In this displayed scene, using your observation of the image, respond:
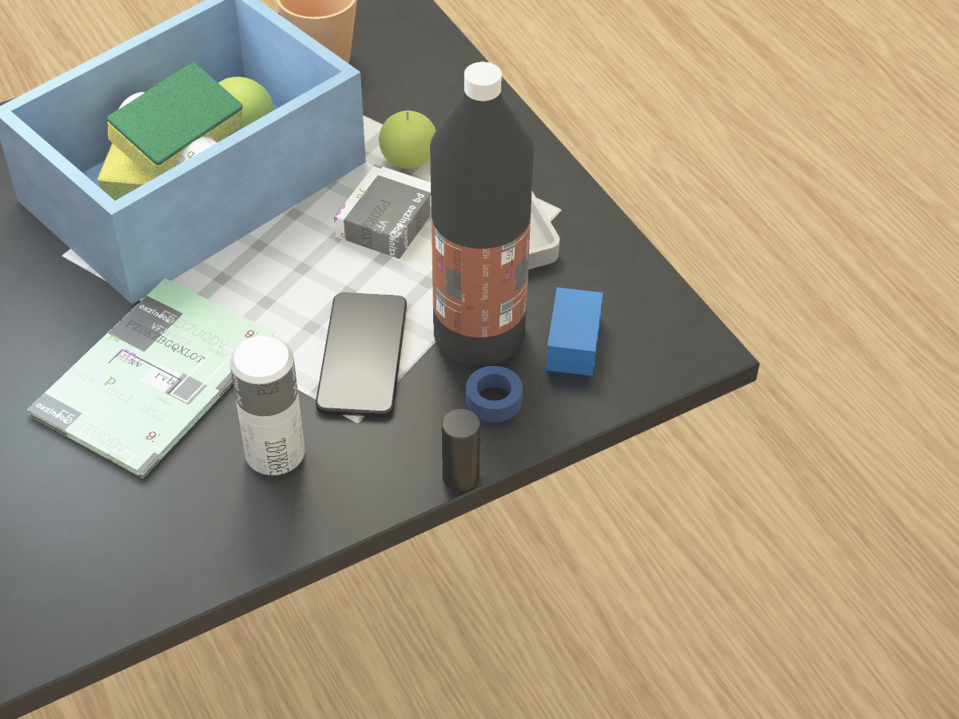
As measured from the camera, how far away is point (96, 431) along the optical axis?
1.41 meters

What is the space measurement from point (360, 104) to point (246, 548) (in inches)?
19.70

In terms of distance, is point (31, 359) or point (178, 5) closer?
point (31, 359)

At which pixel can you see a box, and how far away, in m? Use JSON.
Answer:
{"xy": [385, 212], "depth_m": 1.572}

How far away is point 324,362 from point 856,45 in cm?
191.9

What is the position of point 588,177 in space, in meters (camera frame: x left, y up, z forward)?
(-0.115, 0.191, 1.652)

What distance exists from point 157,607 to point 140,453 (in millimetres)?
157

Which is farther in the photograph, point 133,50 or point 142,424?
point 133,50

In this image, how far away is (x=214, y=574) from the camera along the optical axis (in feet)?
4.35

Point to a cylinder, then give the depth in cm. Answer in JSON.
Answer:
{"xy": [460, 450], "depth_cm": 133.8}

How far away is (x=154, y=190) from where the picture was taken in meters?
1.46

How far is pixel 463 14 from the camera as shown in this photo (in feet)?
10.21

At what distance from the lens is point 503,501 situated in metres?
2.34

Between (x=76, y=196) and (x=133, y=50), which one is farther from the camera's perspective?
(x=133, y=50)

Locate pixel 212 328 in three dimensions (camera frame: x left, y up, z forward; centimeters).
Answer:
(25.3, 2.9, 149.4)

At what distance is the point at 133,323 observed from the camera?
149.7 cm

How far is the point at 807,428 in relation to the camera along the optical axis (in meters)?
2.44

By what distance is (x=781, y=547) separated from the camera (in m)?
2.29

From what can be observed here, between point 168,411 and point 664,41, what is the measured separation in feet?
6.17
